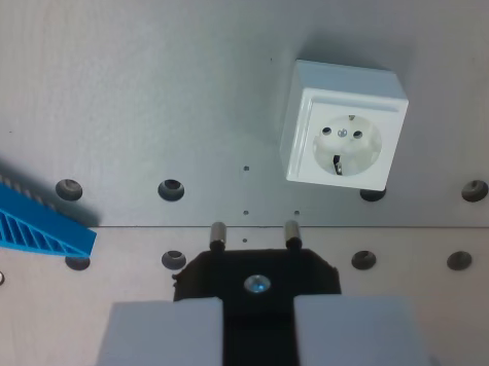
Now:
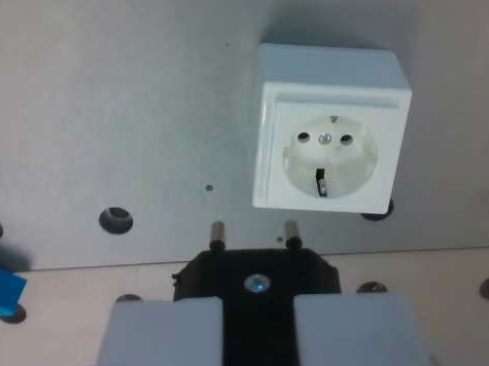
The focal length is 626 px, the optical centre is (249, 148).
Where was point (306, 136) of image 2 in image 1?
[328, 130]
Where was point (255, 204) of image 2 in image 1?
[288, 178]
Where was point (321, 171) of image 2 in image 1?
[337, 157]
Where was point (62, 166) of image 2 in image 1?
[136, 144]
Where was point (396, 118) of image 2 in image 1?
[396, 120]
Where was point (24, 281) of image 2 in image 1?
[95, 234]
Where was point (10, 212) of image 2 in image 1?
[90, 178]
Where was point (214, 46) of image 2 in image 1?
[262, 60]
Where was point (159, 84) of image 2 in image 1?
[217, 86]
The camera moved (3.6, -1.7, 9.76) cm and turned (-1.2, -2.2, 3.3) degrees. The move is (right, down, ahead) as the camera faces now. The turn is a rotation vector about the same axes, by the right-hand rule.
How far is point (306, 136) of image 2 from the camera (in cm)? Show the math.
In image 1: (328, 130)
Lens distortion: small
Without the rotation = (328, 130) rotated by (1.2, 2.2, -3.3) degrees = (351, 111)
Disparity in x = 351 - 306 = 45 px
Pixels from centre = 351 - 249 = 102 px
Depth = (focal length * move right - pixels from centre * move ahead) / disparity = (626 * 3.6 - 102 * 9.76) / 45 = (2253.6 - 995.52) / 45 = 1258.08 / 45 = 28.0 cm
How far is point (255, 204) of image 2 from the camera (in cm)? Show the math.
In image 1: (288, 178)
Lens distortion: small
Without the rotation = (288, 178) rotated by (1.2, 2.2, -3.3) degrees = (313, 162)
Disparity in x = 313 - 255 = 58 px
Pixels from centre = 313 - 249 = 64 px
Depth = (focal length * move right - pixels from centre * move ahead) / disparity = (626 * 3.6 - 64 * 9.76) / 58 = (2253.6 - 624.64) / 58 = 1628.96 / 58 = 28.1 cm
